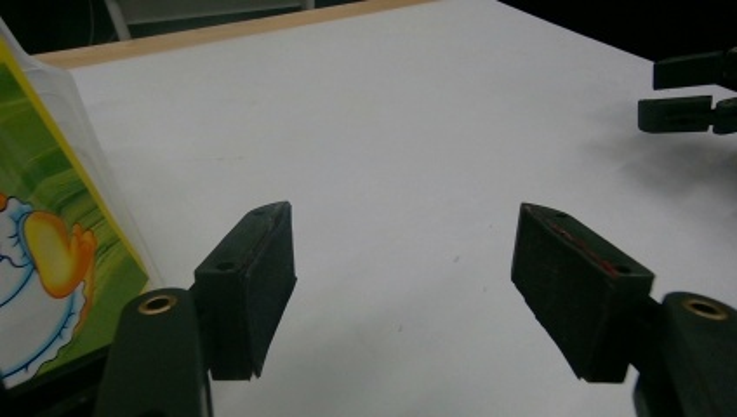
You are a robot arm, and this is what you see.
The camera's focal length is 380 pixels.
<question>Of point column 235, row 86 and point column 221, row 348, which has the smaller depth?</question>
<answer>Point column 221, row 348.</answer>
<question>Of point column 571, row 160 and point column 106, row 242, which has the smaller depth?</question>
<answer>Point column 106, row 242.</answer>
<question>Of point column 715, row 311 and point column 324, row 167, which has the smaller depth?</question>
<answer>Point column 715, row 311.</answer>
